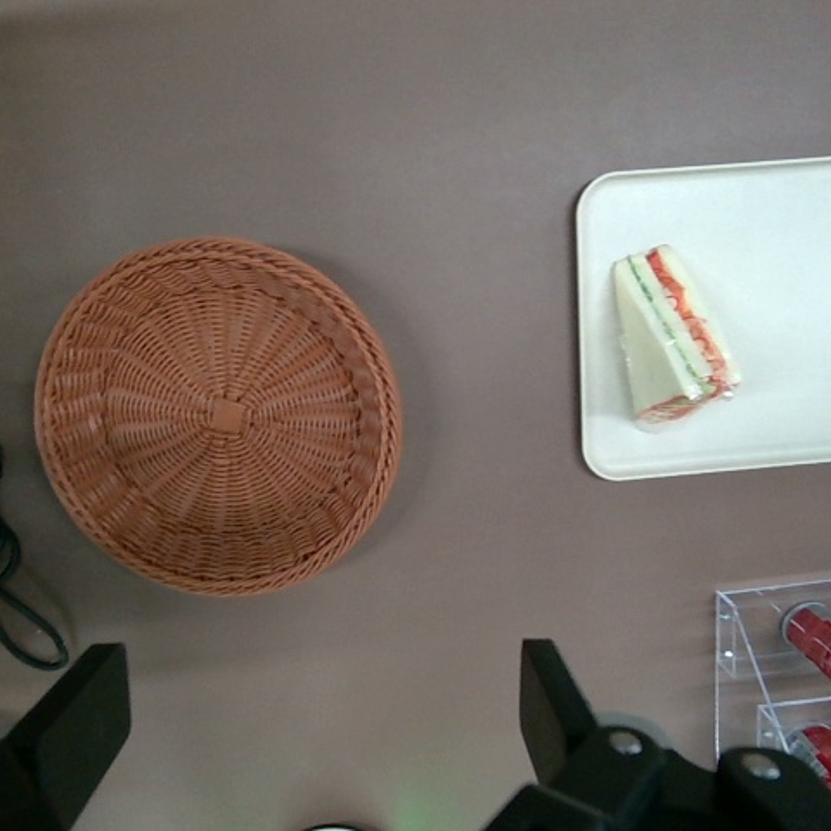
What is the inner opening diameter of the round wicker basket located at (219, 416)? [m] 0.275
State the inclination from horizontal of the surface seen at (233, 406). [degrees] 2
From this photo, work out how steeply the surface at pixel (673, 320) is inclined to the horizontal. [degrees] 49
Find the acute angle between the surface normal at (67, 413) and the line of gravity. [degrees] 54
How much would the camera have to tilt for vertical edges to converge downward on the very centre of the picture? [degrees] 12
